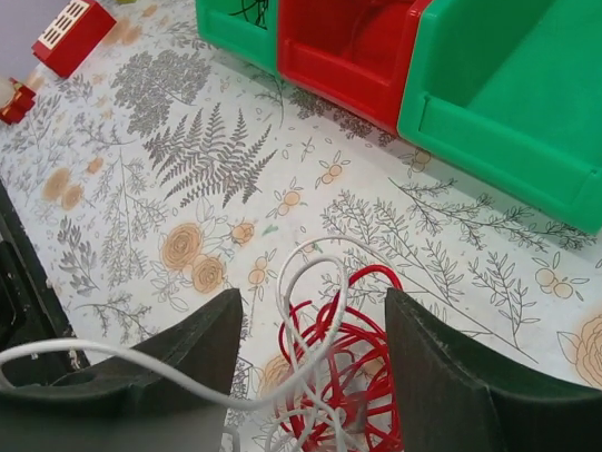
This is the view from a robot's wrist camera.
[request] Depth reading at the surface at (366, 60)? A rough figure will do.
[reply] 334 millimetres
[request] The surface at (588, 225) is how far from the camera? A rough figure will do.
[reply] 190 millimetres
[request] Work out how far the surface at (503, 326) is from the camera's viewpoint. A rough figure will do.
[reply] 215 millimetres
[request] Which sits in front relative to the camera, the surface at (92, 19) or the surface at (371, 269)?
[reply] The surface at (371, 269)
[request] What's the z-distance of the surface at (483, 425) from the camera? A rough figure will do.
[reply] 60 millimetres
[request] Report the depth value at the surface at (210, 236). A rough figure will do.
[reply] 334 millimetres
